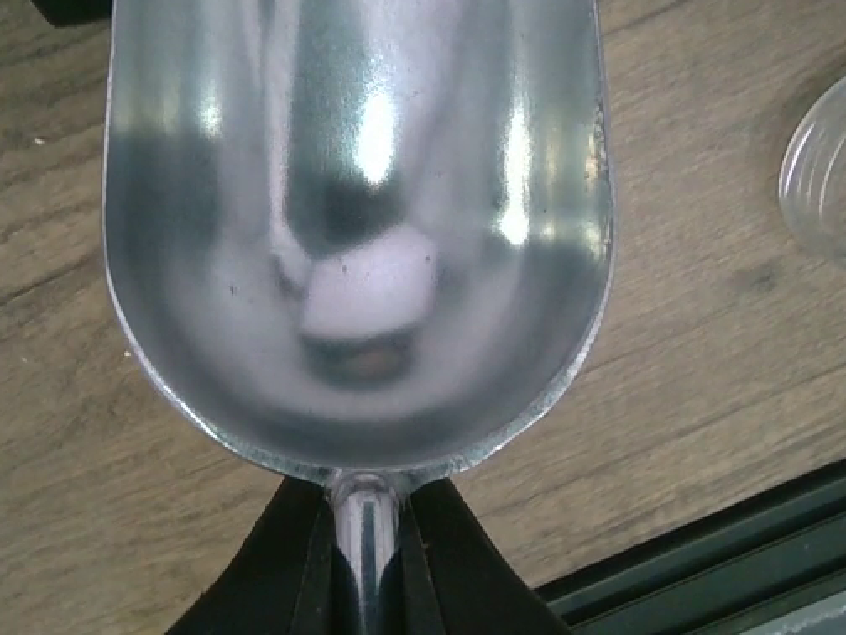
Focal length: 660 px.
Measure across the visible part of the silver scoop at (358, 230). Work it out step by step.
Actual size ≈ 6.0 cm
Edges: (104, 230), (611, 230)
Apparent size = 611 - 104 = 507 px
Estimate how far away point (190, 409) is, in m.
0.071
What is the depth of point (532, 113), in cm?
8.7
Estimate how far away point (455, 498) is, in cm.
7.5
